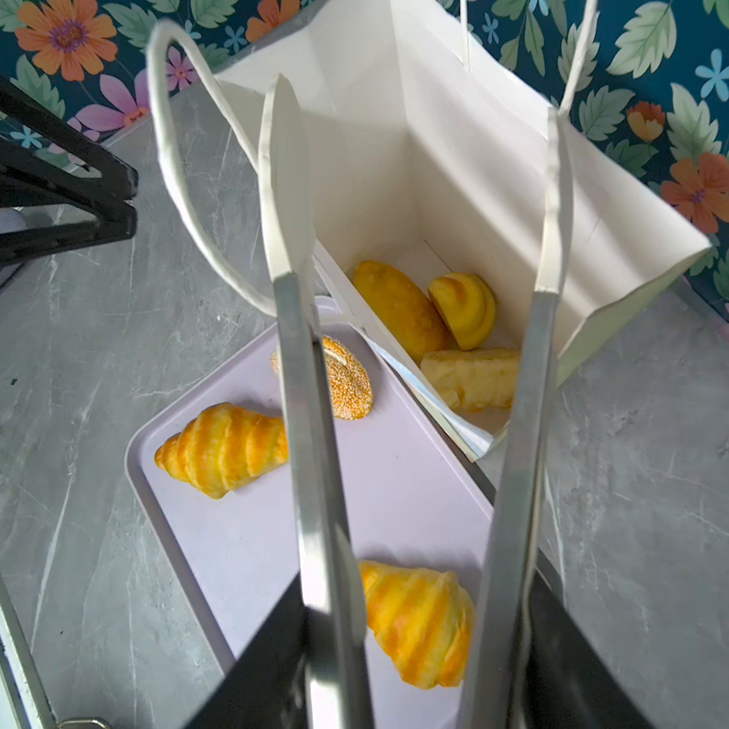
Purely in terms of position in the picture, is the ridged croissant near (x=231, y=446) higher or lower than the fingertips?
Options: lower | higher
higher
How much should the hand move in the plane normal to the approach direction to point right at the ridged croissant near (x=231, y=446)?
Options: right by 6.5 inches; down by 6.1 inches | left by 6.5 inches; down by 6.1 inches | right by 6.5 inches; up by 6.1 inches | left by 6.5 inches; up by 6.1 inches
left by 6.5 inches; down by 6.1 inches
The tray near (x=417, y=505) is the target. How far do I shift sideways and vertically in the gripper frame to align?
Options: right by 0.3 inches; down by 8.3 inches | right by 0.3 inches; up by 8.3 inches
right by 0.3 inches; down by 8.3 inches
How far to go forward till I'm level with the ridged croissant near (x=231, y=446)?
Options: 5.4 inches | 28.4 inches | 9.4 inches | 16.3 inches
9.4 inches
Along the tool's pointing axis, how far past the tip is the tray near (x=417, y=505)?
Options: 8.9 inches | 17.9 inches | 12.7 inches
8.9 inches
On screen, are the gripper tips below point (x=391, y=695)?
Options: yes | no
no
